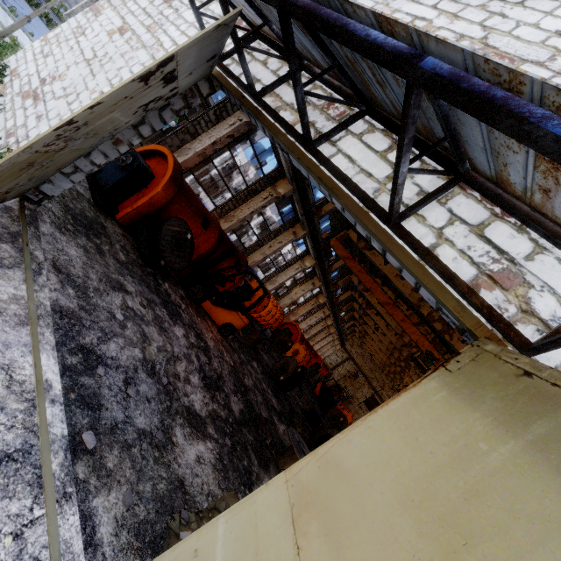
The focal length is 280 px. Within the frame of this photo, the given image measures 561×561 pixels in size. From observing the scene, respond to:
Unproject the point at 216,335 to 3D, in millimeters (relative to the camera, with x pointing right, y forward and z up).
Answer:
(-2257, 9828, -1920)

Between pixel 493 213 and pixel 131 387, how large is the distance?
5095 millimetres

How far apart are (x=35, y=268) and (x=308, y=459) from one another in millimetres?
4531

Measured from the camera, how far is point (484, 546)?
117 centimetres

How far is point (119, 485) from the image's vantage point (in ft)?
10.7

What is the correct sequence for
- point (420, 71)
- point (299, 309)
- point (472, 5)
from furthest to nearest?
1. point (299, 309)
2. point (472, 5)
3. point (420, 71)

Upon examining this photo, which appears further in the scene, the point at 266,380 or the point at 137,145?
the point at 266,380

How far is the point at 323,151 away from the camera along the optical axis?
11.2 ft

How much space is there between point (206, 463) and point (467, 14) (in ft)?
26.2

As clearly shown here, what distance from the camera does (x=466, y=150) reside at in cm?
229

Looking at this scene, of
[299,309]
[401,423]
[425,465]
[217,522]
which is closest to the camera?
[425,465]

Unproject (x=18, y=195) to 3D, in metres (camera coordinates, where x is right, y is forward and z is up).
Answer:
(-4.22, 4.53, 1.37)

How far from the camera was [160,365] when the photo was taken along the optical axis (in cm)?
548

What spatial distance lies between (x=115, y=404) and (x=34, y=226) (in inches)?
127

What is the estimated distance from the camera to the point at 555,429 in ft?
4.52

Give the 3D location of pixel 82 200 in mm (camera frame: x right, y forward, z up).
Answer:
(-4825, 6848, 1958)

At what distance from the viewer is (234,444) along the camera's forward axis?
6.34 m

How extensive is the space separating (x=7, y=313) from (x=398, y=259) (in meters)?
4.43

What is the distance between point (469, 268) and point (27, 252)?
18.4 ft

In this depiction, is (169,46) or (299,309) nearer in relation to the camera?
(169,46)

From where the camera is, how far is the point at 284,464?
309 inches

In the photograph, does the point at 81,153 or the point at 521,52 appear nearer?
the point at 521,52

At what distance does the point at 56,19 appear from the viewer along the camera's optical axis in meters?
24.5
